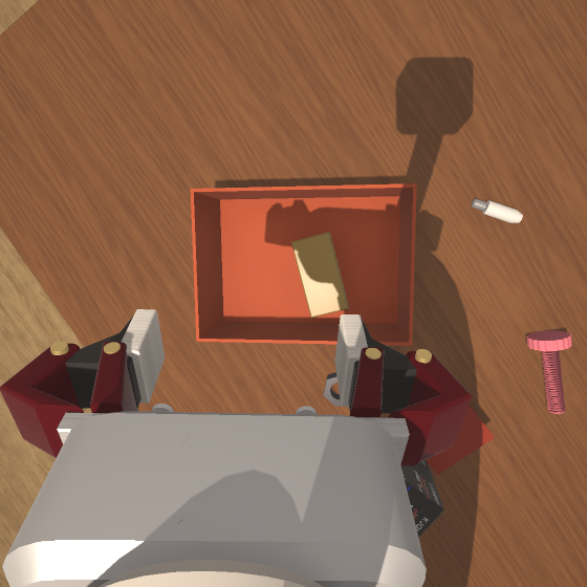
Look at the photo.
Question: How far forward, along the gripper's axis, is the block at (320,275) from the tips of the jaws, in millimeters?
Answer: 263 millimeters

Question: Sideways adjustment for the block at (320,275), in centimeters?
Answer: right by 4.6 centimeters

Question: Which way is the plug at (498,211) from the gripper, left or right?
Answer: right

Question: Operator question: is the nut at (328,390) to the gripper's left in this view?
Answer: no

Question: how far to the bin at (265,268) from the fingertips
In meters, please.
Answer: 0.327 meters

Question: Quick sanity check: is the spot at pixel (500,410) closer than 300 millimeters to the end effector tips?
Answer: no

